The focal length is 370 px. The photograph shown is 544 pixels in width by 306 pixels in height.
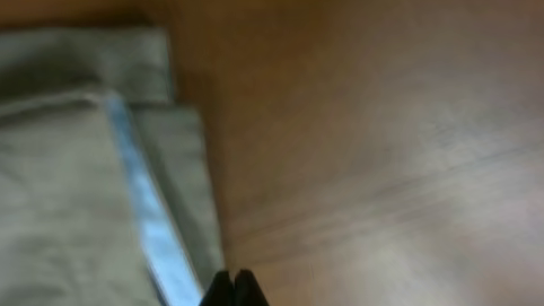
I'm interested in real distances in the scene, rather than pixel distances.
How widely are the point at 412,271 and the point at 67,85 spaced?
0.750ft

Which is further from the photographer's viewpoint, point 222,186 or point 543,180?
point 543,180

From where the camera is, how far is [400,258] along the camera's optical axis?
0.237m

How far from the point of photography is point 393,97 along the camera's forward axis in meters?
0.205

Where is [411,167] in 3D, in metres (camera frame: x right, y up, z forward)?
(0.080, -0.009, 0.221)

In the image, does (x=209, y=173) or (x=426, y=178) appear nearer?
(x=209, y=173)

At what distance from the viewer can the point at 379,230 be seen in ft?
0.746

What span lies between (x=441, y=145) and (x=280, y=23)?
0.119 meters

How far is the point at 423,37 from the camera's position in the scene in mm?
200

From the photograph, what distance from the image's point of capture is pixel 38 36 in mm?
152

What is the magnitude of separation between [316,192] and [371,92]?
0.203 ft

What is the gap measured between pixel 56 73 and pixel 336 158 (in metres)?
0.147

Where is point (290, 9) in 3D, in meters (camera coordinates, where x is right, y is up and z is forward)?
(0.008, 0.069, 0.178)

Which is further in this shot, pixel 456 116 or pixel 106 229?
pixel 456 116

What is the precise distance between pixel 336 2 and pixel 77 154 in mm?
145

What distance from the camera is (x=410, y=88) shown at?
206 millimetres

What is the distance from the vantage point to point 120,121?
16.8 centimetres

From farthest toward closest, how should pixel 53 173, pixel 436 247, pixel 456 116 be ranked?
pixel 436 247, pixel 456 116, pixel 53 173

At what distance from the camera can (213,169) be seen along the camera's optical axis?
0.622 feet

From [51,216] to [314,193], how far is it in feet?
0.455

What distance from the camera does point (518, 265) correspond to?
26.6cm

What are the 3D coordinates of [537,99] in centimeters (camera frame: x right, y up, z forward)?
(15.6, 3.1, 23.0)

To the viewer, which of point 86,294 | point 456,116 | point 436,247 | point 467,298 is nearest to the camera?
point 86,294
